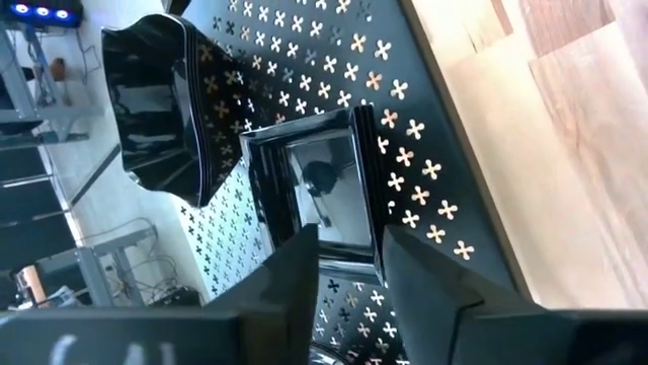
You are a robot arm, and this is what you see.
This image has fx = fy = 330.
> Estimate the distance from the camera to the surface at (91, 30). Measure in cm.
About 242.7 cm.
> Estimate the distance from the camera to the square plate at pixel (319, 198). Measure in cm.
About 14.1 cm.
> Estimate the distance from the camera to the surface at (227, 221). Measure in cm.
About 21.7 cm.
